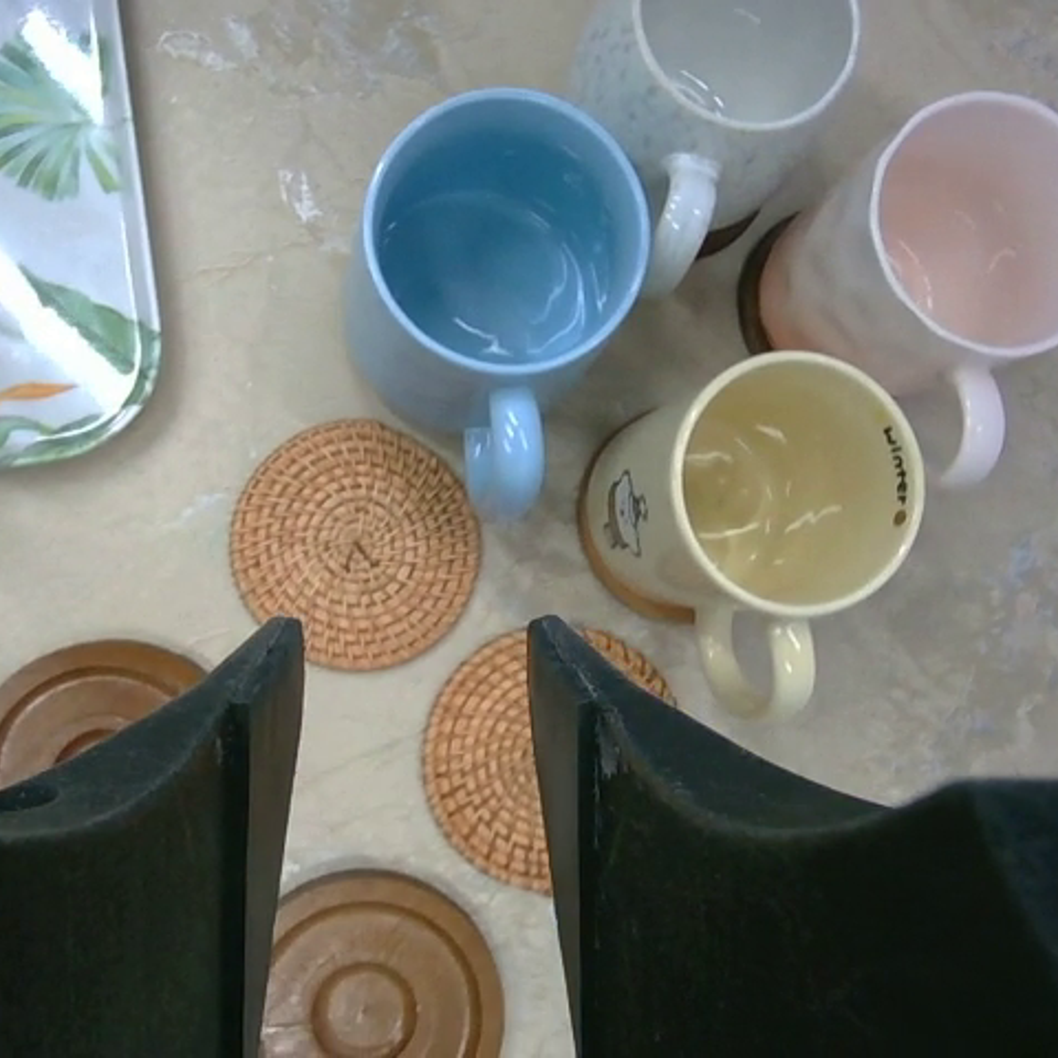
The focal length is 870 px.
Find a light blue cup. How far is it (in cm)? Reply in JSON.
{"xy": [499, 265], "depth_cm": 35.1}
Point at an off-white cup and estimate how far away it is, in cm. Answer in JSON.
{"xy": [763, 494], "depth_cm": 35.1}
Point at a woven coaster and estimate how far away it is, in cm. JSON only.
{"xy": [355, 534], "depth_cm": 34.5}
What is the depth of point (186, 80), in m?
0.354
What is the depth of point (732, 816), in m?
0.066
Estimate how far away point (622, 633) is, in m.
0.358
